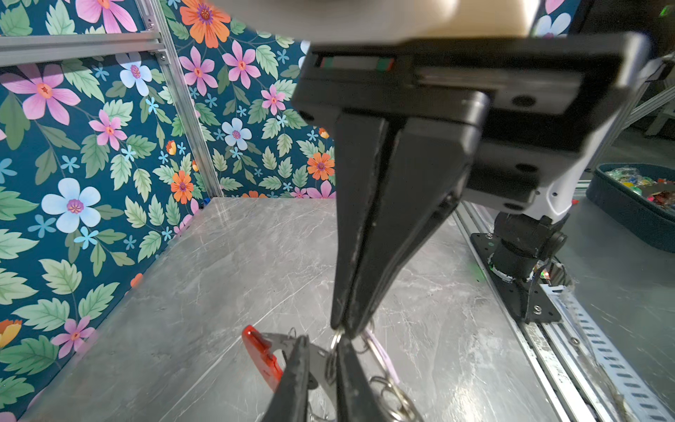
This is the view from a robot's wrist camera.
- From the camera, how far is the surface at (132, 134)? In centimetres, please. Just the number.
= 52.5
- what depth is the surface at (583, 84) at
In centimetres, please. Just the number.
= 6.3
- What's the distance from my viewpoint to the surface at (381, 185)? In centimetres, please. Just the number.
= 8.5
- Let me check the distance from the surface at (381, 185) to the surface at (273, 119). In centimetres, please. Just the number.
= 65.3
- What is the depth value of the surface at (509, 42)? In centimetres, please. Just the number.
= 6.6
- Work out how far the surface at (556, 94) is from the camera's viewpoint. In centimetres, please. Just the number.
= 6.6
- Looking at this photo, what's the depth of the surface at (273, 119)? In centimetres, please. Just the number.
= 66.9
